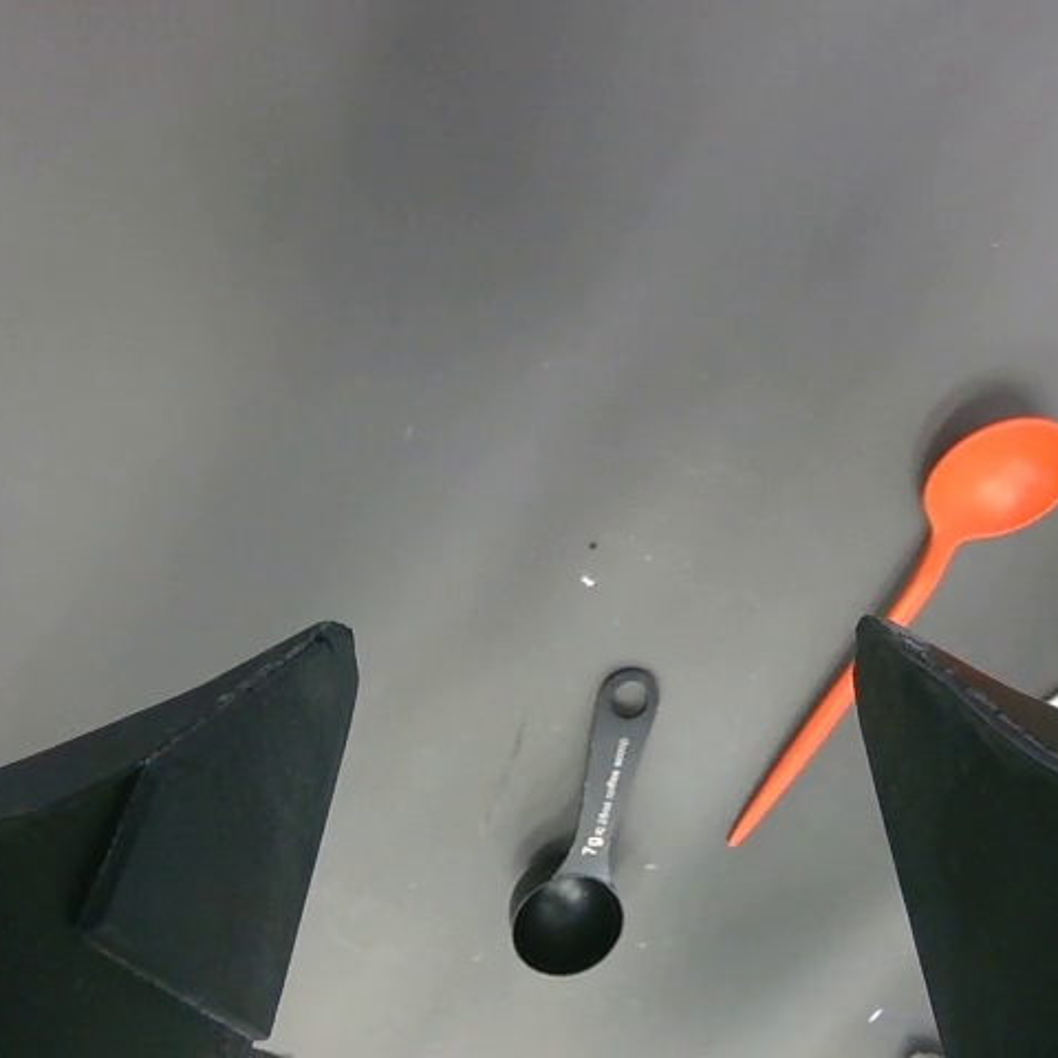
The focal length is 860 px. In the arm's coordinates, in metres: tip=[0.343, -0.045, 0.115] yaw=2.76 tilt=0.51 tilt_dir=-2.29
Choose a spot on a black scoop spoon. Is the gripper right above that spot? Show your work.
Black scoop spoon: at (567, 909)
Spot straight below the gripper: (538, 466)
Error right in the picture ≈ 0.003 m
Error up in the picture ≈ -0.155 m
Picture right, in the arm's axes = (cos(yaw), sin(yaw)) = (cos(2.76), sin(2.76)) = (-0.928, 0.372)
Picture up, in the arm's axes = (-sin(yaw), cos(yaw)) = (-0.372, -0.928)
Move = error right × picture right + error up × picture up = 0.003 × (-0.928, 0.372) + (-0.155) × (-0.372, -0.928) = (0.055, 0.145) m
Goal = tip + move = (0.343, -0.045) + (0.055, 0.145) = (0.398, 0.100) m
Distance to move = √(0.055² + 0.145²) = 0.155 m
Lined up (within 0.02 m)? 0.155 ≥ 0.02, so no
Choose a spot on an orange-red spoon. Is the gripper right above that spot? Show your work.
Orange-red spoon: at (1003, 474)
Spot straight below the gripper: (538, 466)
Error right in the picture ≈ 0.131 m
Error up in the picture ≈ -0.005 m
Picture right, in the arm's axes = (cos(yaw), sin(yaw)) = (cos(2.76), sin(2.76)) = (-0.928, 0.372)
Picture up, in the arm's axes = (-sin(yaw), cos(yaw)) = (-0.372, -0.928)
Move = error right × picture right + error up × picture up = 0.131 × (-0.928, 0.372) + (-0.005) × (-0.372, -0.928) = (-0.120, 0.053) m
Goal = tip + move = (0.343, -0.045) + (-0.120, 0.053) = (0.223, 0.008) m
Distance to move = √((-0.120)² + 0.053²) = 0.131 m
Lined up (within 0.02 m)? 0.131 ≥ 0.02, so no
